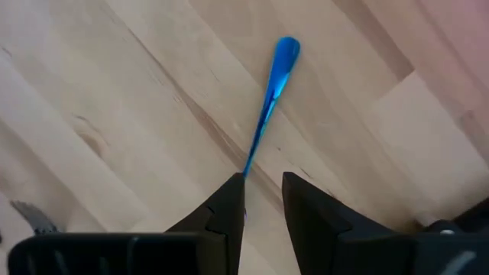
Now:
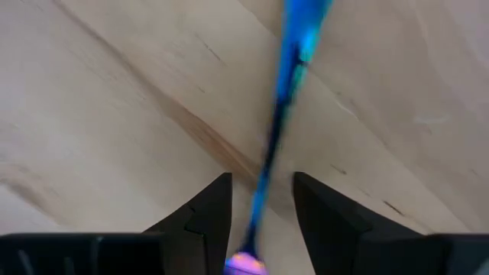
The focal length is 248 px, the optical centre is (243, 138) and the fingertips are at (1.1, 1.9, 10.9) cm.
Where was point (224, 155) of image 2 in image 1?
[222, 141]
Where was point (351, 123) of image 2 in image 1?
[288, 125]
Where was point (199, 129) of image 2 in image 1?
[209, 124]
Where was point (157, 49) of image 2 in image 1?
[188, 72]
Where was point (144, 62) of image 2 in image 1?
[181, 79]
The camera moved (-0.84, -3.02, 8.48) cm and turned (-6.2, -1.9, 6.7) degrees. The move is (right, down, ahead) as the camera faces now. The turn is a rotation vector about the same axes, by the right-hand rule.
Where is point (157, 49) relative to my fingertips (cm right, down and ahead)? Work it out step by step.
In image 1: (188, 72)
Lens distortion: small
Without the rotation = (188, 72) rotated by (6.2, 1.9, -6.7) degrees = (186, 50)
Shift in x = 186 − 157 = 29 px
Pixels from centre = 186 − 243 = -57 px
Depth = (focal length × move right − pixels from centre × move ahead) ÷ shift = (248 × (-0.84) − (-57) × 8.48) ÷ 29 = (-208.32 − (-483.36)) ÷ 29 = 275.04 ÷ 29 = 9.5 cm
Right of the camera = (x − centre x) × depth ÷ focal length = (157 − 243) × 9.5 ÷ 248 = -3.3 cm
Down from the camera = (y − centre y) × depth ÷ focal length = (49 − 138) × 9.5 ÷ 248 = -3.4 cm
From the fingertips = (right, down, depth) − fingertips = (-3.3, -3.4, 9.5) − (1.1, 1.9, 10.9) = (-4.4, -5.3, -1.4) cm
Is that point where the fingertips would close? no
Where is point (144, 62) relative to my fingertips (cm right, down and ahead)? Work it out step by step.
In image 1: (181, 79)
Lens distortion: small
Without the rotation = (181, 79) rotated by (6.2, 1.9, -6.7) degrees = (180, 58)
Shift in x = 180 − 144 = 36 px
Pixels from centre = 180 − 243 = -63 px
Depth = (focal length × move right − pixels from centre × move ahead) ÷ shift = (248 × (-0.84) − (-63) × 8.48) ÷ 36 = (-208.32 − (-534.24)) ÷ 36 = 325.92 ÷ 36 = 9.1 cm
Right of the camera = (x − centre x) × depth ÷ focal length = (144 − 243) × 9.1 ÷ 248 = -3.6 cm
Down from the camera = (y − centre y) × depth ÷ focal length = (62 − 138) × 9.1 ÷ 248 = -2.8 cm
From the fingertips = (right, down, depth) − fingertips = (-3.6, -2.8, 9.1) − (1.1, 1.9, 10.9) = (-4.7, -4.7, -1.8) cm
Is that point where the fingertips would close? no
